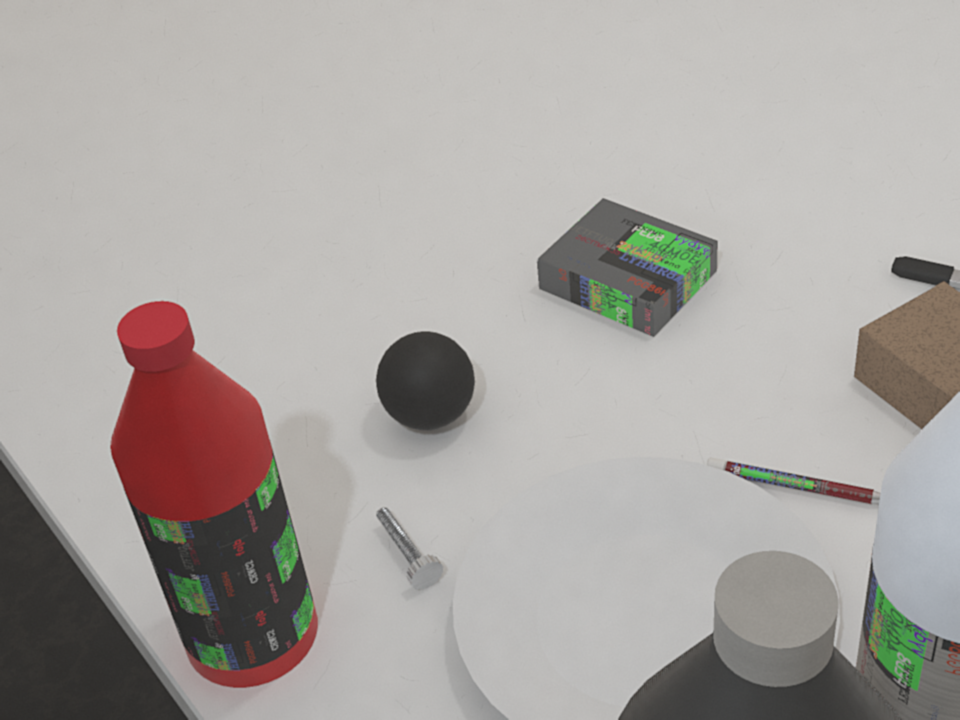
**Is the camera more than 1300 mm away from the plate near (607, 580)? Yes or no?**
No.

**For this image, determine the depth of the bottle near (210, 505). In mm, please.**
644

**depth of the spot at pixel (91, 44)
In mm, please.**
1213

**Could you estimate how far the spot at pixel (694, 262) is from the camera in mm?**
901

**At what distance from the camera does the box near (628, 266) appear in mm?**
904

